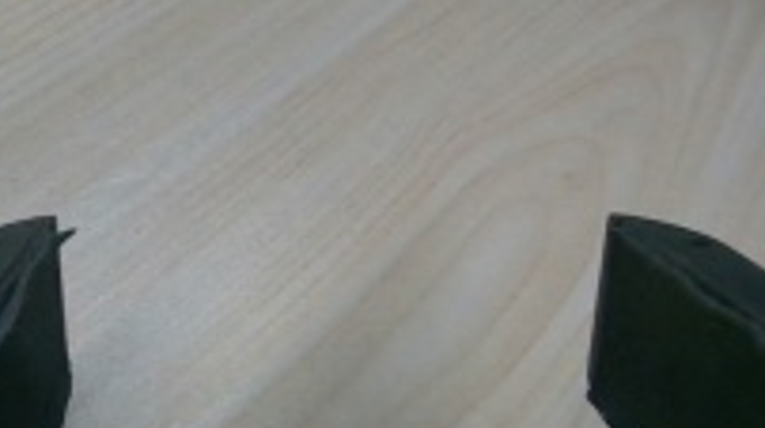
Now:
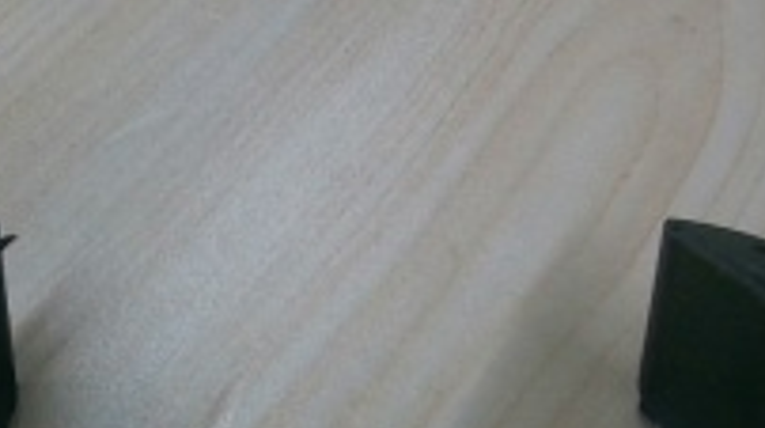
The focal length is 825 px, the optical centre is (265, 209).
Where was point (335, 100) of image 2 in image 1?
[286, 192]
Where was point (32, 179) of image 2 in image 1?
[11, 213]
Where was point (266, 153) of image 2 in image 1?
[222, 227]
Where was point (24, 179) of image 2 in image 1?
[4, 212]
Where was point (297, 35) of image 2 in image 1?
[261, 130]
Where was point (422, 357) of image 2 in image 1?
[332, 425]
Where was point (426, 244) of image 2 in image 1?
[347, 328]
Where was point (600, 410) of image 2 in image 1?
out of view
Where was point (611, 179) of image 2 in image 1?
[502, 299]
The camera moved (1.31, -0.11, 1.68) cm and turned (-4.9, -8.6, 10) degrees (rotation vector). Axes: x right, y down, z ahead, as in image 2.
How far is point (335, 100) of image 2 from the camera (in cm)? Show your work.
In image 1: (286, 192)
Lens distortion: small
Without the rotation = (286, 192) rotated by (4.9, 8.6, -10) degrees = (402, 106)
Shift in x = 402 - 335 = 67 px
Pixels from centre = 402 - 265 = 137 px
Depth = (focal length * move right - pixels from centre * move ahead) / shift = (825 * 1.31 - 137 * 1.68) / 67 = (1080.75 - 230.16) / 67 = 850.59 / 67 = 12.7 cm
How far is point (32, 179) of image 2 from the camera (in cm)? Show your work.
In image 1: (11, 213)
Lens distortion: small
Without the rotation = (11, 213) rotated by (4.9, 8.6, -10) degrees = (139, 176)
Shift in x = 139 - 32 = 107 px
Pixels from centre = 139 - 265 = -126 px
Depth = (focal length * move right - pixels from centre * move ahead) / shift = (825 * 1.31 - (-126) * 1.68) / 107 = (1080.75 - (-211.68)) / 107 = 1292.43 / 107 = 12.1 cm
